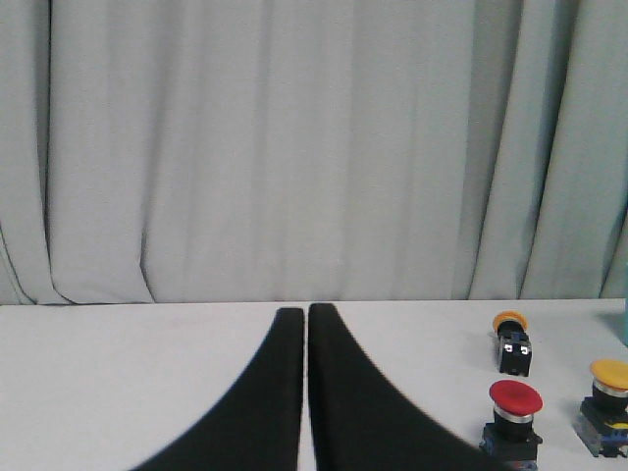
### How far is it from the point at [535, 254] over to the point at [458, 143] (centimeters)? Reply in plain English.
Around 20.8 cm, point to point.

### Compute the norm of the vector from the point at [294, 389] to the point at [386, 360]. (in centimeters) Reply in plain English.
Just about 50.5 cm.

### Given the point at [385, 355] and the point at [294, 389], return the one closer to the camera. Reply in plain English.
Closer: the point at [294, 389]

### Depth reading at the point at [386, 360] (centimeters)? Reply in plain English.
Looks like 55.9 cm.

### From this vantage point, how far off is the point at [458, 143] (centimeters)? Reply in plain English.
About 63.6 cm from the camera.

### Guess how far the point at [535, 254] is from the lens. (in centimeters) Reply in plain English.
The depth is 69.9 cm.

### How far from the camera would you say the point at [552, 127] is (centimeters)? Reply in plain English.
That's 65.0 cm.

